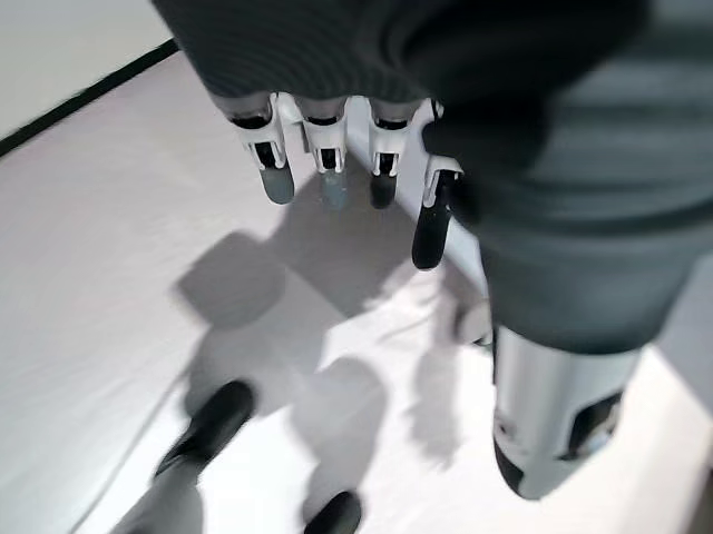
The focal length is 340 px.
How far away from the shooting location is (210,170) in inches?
25.61

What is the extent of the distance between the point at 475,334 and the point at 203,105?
70.1 centimetres

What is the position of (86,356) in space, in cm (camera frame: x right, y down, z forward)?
(-42.1, 9.8, 55.3)

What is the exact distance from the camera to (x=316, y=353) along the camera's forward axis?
67.0 cm

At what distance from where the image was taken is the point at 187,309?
0.610 metres

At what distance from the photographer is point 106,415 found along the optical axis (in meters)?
0.548

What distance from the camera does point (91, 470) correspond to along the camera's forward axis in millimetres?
530

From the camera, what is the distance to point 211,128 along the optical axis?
0.662 m

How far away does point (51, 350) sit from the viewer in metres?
0.539

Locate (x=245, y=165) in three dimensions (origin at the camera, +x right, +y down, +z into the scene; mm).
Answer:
(-205, -255, 672)

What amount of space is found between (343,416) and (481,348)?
0.350 metres

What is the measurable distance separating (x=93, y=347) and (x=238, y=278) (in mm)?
249

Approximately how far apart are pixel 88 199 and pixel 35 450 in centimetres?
39.7

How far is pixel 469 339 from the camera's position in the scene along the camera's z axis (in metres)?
0.733

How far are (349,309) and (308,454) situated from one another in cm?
28.6

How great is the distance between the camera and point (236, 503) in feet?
1.979

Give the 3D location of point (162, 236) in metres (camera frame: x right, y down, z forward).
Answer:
(-0.334, -0.105, 0.612)

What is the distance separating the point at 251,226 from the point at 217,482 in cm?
46.2
